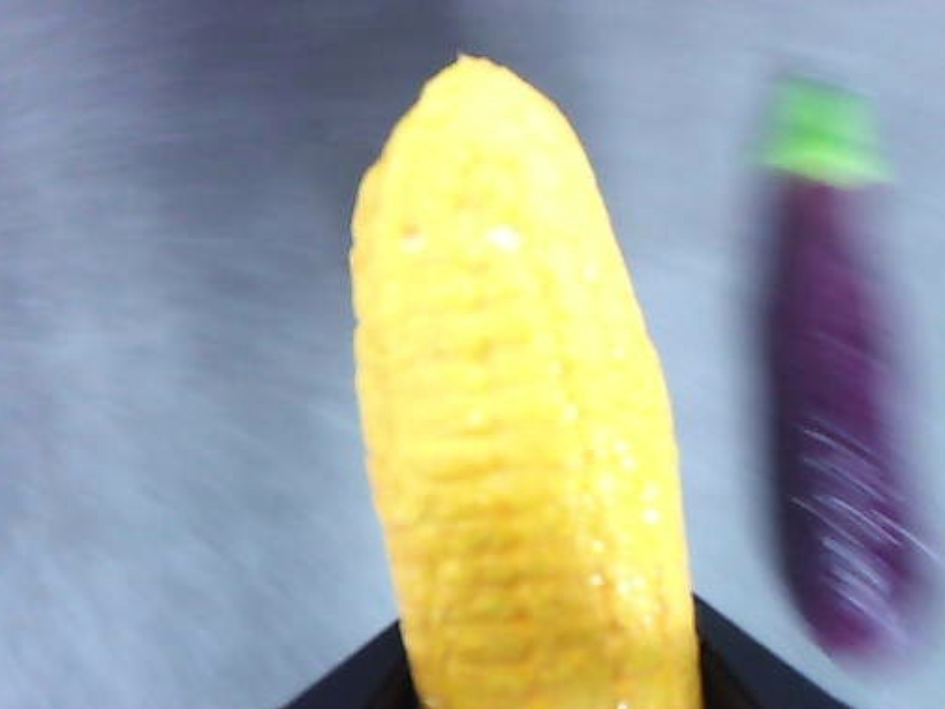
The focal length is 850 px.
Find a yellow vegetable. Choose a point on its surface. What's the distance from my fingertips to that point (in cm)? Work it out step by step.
Where the fingertips would meet: pixel (562, 623), depth ≈ 13.3 cm
Yellow vegetable: pixel (513, 388), depth ≈ 9.1 cm
Ahead = object depth − fingertip depth = 9.1 − 13.3 = -4.2 cm
Right of the fingertips ≈ -0.5 cm
Down from the fingertips ≈ -3.4 cm
Straight-line distance = √(ahead² + right² + down²) = √((-4.2)² + (-0.5)² + (-3.4)²) = 5.4 cm
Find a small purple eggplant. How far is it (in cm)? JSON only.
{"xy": [855, 557], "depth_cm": 23.5}
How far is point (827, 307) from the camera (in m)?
0.23
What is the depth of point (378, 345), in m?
0.10
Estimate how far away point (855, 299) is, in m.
0.24
